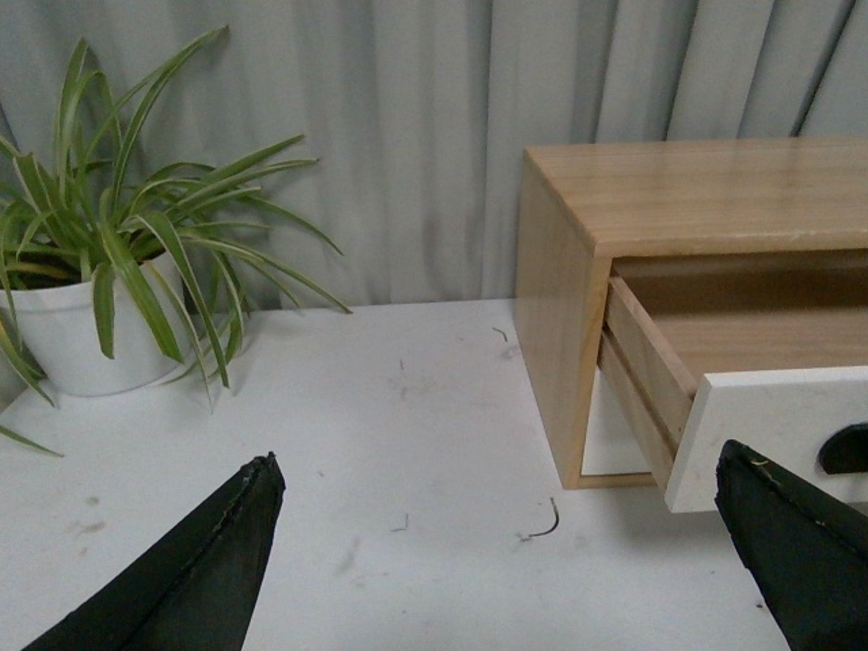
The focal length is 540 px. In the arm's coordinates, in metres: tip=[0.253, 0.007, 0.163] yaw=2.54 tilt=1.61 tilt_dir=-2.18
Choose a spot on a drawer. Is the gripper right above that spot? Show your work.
Drawer: at (773, 427)
Spot straight below the gripper: below the picture
Offset right in the picture ≈ 0.141 m
Offset up in the picture ≈ 0.106 m
Picture right, in the arm's axes = (cos(yaw), sin(yaw)) = (cos(2.54), sin(2.54)) = (-0.824, 0.566)
Picture up, in the arm's axes = (-sin(yaw), cos(yaw)) = (-0.566, -0.824)
Move = offset right × picture right + offset up × picture up = 0.141 × (-0.824, 0.566) + 0.106 × (-0.566, -0.824) = (-0.176, -0.008) m
Goal = tip + move = (0.253, 0.007) + (-0.176, -0.008) = (0.077, -0.001) m
Length of the move = √((-0.176)² + (-0.008)²) = 0.176 m
Lined up (within 0.02 m)? 0.176 ≥ 0.02, so no
